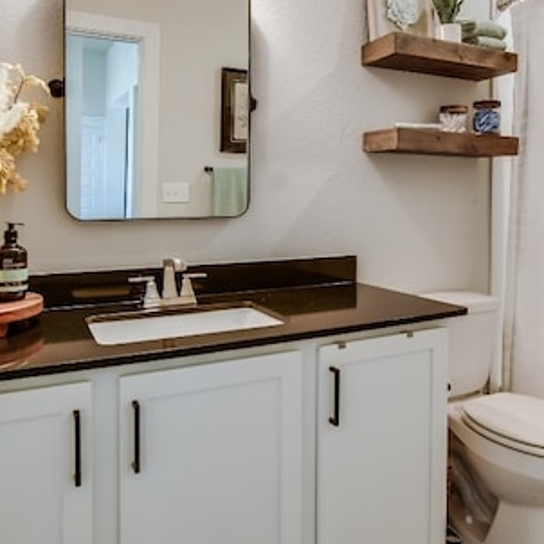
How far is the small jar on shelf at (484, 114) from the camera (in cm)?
203.7
